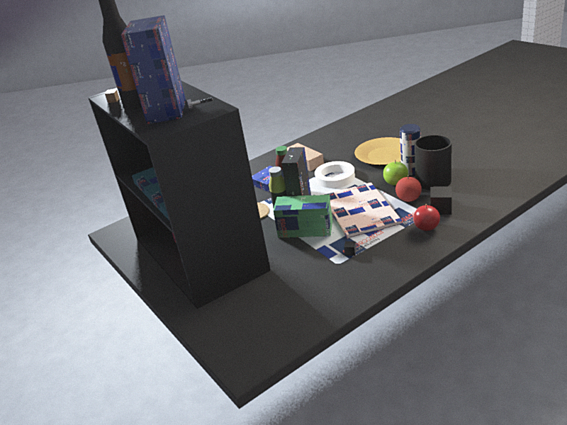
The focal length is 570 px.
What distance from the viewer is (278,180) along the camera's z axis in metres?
1.397

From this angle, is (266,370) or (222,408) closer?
(266,370)

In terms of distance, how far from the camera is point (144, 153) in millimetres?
1387

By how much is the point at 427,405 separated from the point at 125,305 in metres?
1.223

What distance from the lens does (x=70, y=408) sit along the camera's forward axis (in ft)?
6.087

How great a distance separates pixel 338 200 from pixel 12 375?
4.520ft

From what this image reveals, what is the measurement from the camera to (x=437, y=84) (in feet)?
6.778

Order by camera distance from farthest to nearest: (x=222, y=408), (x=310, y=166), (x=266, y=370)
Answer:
(x=222, y=408), (x=310, y=166), (x=266, y=370)

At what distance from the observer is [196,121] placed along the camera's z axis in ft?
3.463

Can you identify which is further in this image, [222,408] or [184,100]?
[222,408]

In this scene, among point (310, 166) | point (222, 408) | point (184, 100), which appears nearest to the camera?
point (184, 100)

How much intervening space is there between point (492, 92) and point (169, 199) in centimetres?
132.4

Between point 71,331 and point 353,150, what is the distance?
1289 mm

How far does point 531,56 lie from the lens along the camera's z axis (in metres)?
2.169

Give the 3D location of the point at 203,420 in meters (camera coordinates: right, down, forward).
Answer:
(-0.245, 0.634, 1.738)

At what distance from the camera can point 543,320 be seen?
6.164ft

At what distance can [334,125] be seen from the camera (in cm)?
189.9

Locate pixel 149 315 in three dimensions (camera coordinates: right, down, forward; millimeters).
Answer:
(-513, 396, 2190)

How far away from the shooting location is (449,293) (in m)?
2.052

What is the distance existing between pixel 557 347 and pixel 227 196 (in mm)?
1242

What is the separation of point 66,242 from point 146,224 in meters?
1.451

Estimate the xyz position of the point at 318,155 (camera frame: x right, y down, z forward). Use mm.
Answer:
(102, -165, 1649)

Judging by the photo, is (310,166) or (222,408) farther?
(222,408)
